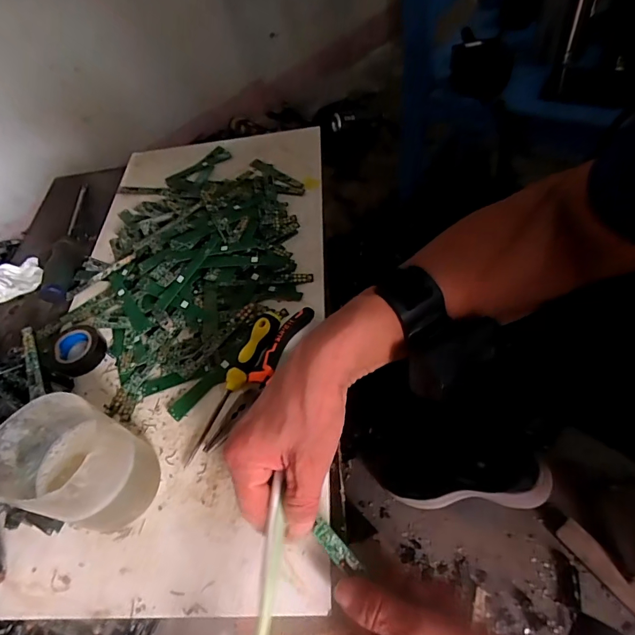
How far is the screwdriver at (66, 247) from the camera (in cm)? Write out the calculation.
Edges: (87, 187), (40, 298)
True size across the line of sight ≈ 15.8 cm
Size in the image = √((87 − 40)² + (298 − 187)²) = 121 px
Focal length ≈ 430 px
Depth = focal length × true size ÷ size in the image = 430 × 15.8 ÷ 121 = 56.1 cm
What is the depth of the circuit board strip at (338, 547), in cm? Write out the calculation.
Edges: (317, 517), (361, 571)
True size across the line of sight ≈ 4.7 cm
Size in the image = √((361 − 317)² + (571 − 517)²) = 70 px
Depth = focal length × true size ÷ size in the image = 430 × 4.7 ÷ 70 = 28.9 cm
